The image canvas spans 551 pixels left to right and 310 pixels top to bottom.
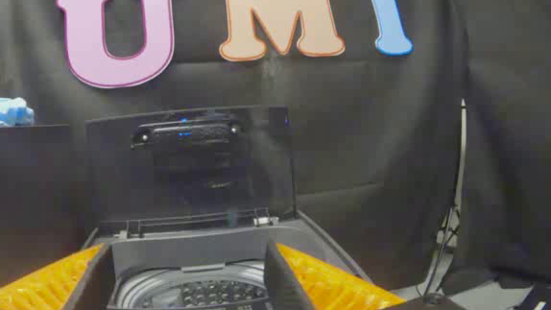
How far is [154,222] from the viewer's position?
0.487 m

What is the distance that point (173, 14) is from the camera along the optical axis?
62.1 centimetres

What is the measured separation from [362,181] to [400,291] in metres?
0.605

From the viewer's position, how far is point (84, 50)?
57.6 cm

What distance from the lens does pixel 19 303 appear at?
6.5 centimetres

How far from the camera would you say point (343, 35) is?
30.12 inches

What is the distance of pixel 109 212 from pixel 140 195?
6.5cm

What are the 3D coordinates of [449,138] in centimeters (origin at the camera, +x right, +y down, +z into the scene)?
(59.6, -4.4, 94.7)

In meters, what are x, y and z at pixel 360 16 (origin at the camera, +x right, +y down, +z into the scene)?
(0.257, -0.422, 0.777)

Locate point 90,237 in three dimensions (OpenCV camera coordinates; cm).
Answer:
(-28.4, 16.1, 42.5)

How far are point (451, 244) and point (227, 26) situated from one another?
1.433m

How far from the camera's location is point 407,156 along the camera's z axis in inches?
34.87

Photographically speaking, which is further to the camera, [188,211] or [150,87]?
[150,87]

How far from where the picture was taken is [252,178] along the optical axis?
20.79 inches

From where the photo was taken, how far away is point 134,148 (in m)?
0.465

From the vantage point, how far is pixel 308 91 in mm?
753

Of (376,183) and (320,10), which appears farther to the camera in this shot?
(376,183)

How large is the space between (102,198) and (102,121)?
0.148 meters

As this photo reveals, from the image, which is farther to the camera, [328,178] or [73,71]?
[328,178]

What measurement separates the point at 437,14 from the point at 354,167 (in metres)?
0.663

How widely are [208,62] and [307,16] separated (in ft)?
0.959
